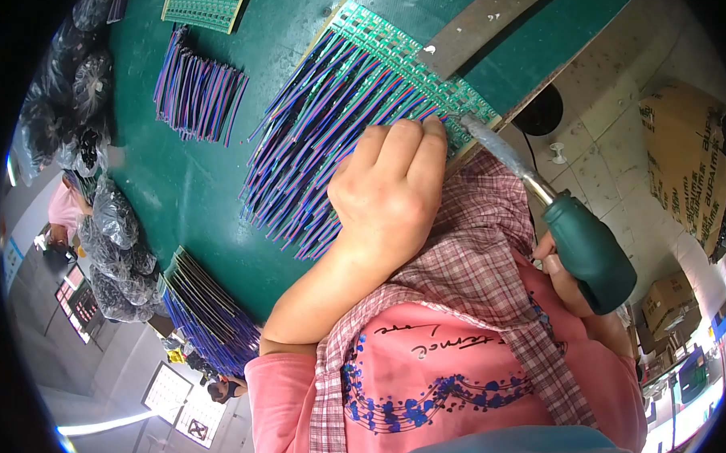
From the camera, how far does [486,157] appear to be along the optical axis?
32.4 centimetres

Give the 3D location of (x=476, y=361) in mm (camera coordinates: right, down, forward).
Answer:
(85, 103, 152)

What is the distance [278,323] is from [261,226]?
129 millimetres

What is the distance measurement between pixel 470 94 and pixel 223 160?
11.41 inches

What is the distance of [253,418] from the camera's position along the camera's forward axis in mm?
186

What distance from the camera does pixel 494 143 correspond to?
0.139 metres

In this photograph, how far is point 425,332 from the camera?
0.188 m

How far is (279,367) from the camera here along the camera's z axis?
0.224m

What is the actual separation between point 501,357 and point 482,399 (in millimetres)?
37

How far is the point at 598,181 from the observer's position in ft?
2.421

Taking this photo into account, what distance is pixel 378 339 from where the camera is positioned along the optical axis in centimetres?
20.1

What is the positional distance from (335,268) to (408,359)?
10.3cm

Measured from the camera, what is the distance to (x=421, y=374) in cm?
16.6

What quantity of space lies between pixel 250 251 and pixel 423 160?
0.324m

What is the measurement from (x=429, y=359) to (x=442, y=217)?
17.9 cm

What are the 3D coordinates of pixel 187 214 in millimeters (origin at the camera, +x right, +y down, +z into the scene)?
(-333, -24, 380)

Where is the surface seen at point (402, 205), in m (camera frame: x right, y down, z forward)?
(0.023, -0.012, 0.141)

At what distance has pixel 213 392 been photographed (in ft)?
5.471

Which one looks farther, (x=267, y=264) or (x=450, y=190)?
(x=267, y=264)
